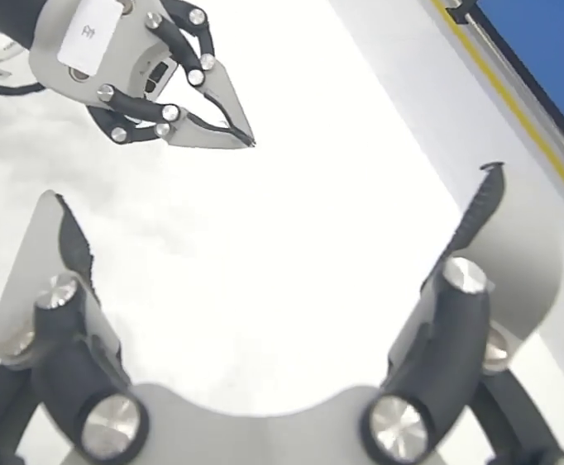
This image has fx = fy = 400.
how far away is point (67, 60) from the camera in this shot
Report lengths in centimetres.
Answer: The depth is 16.6 centimetres.
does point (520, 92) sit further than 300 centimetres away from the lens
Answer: No
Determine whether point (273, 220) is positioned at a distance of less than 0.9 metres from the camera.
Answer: Yes
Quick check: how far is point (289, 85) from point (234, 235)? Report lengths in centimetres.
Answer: Straight line: 23.1 centimetres.
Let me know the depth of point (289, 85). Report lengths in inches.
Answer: The depth is 18.8 inches.
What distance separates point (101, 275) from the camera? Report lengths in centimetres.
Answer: Looks like 31.1 centimetres.
